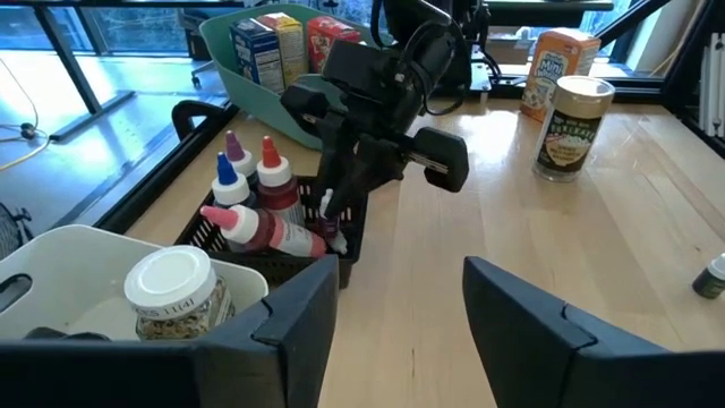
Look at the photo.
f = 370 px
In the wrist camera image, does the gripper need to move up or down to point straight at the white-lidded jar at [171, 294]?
down
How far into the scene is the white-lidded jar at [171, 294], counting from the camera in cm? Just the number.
19
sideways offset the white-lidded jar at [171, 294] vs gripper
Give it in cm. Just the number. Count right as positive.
-11
